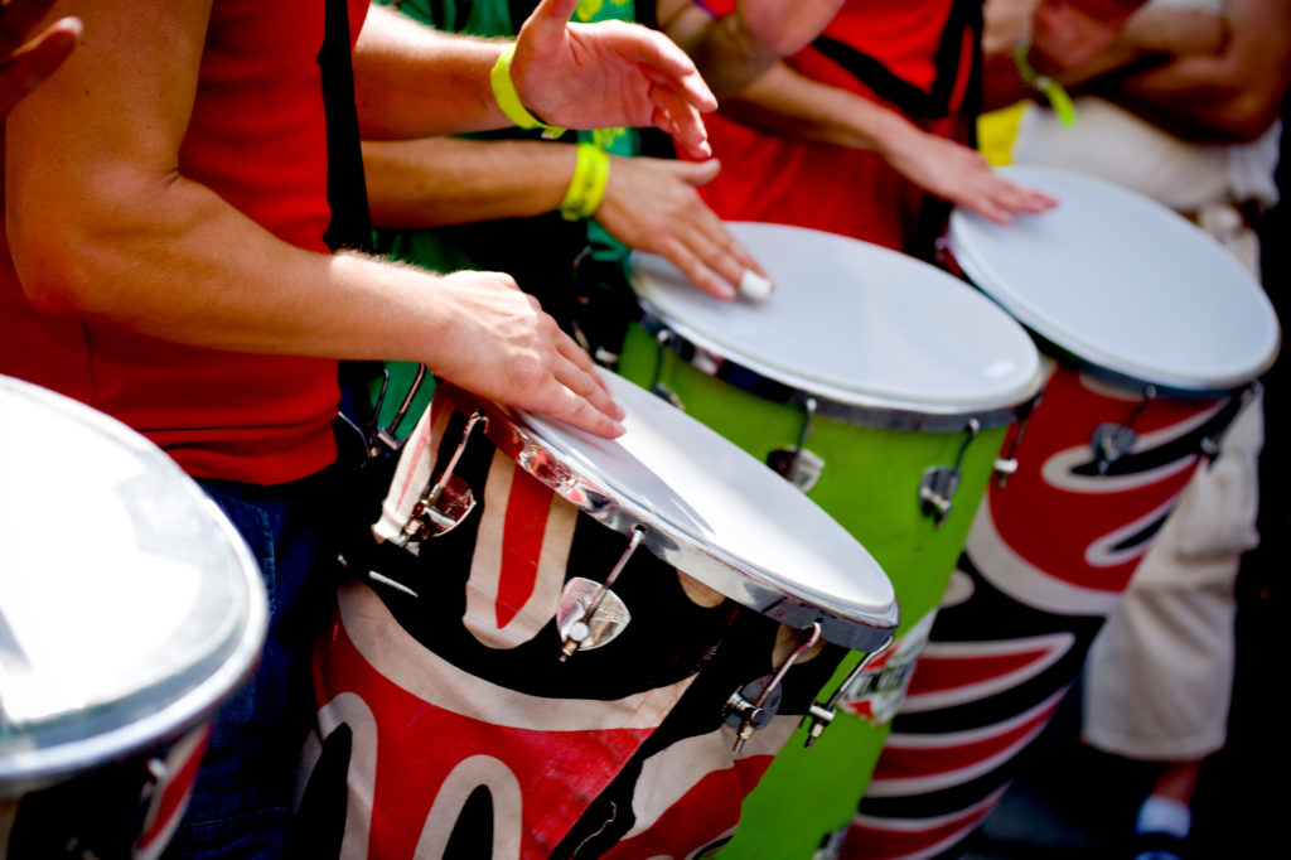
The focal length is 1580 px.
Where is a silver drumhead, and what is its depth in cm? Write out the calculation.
Location: (706, 513)
Endpoints: (454, 392), (897, 617)
Size in the image = sqrt((897 - 454)^2 + (617 - 392)^2) = 497 px
Physical size: about 33.0 cm
Distance = focal length * physical size / size in the image = 1580 * 33.0 / 497 = 104.9 cm
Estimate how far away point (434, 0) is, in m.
1.45
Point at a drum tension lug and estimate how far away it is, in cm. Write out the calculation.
Location: (591, 603)
Endpoints: (560, 661), (643, 526)
Size in the image = sqrt((643 - 560)^2 + (661 - 526)^2) = 158 px
Physical size: about 10.3 cm
Distance = focal length * physical size / size in the image = 1580 * 10.3 / 158 = 103.0 cm
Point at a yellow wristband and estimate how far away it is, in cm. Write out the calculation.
Location: (515, 97)
Endpoints: (493, 63), (549, 139)
Size in the image = sqrt((549 - 493)^2 + (139 - 63)^2) = 94 px
Physical size: about 7.3 cm
Distance = focal length * physical size / size in the image = 1580 * 7.3 / 94 = 122.7 cm
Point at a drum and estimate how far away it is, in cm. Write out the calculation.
Location: (1069, 482)
Endpoints: (924, 854), (1168, 213)
Size in the image = sqrt((1168 - 924)^2 + (854 - 213)^2) = 686 px
Physical size: about 73.8 cm
Distance = focal length * physical size / size in the image = 1580 * 73.8 / 686 = 170.0 cm
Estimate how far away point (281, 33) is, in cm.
99.5
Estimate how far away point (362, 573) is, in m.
1.11
